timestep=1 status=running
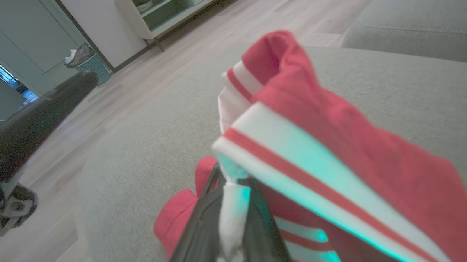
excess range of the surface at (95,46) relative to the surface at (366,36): 144 cm
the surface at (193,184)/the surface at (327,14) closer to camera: the surface at (193,184)
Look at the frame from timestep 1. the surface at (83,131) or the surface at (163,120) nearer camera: the surface at (163,120)
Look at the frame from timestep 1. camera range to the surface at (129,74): 184 cm
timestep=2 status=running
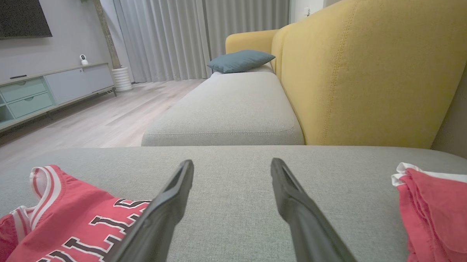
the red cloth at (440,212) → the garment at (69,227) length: 37 cm
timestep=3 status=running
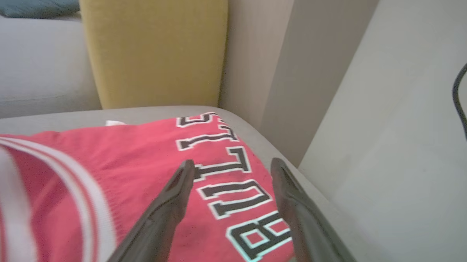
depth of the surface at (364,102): 49 cm
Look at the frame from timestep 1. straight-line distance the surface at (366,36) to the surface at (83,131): 162 cm
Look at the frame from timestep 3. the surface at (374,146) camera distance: 47 cm
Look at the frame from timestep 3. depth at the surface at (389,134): 45 cm
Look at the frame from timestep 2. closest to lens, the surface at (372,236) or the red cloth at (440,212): the red cloth at (440,212)
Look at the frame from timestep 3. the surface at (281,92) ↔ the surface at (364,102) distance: 22 cm
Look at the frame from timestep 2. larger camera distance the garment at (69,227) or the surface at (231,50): the surface at (231,50)
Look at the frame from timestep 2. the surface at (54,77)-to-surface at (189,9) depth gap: 139 cm
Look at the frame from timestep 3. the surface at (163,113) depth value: 36 cm
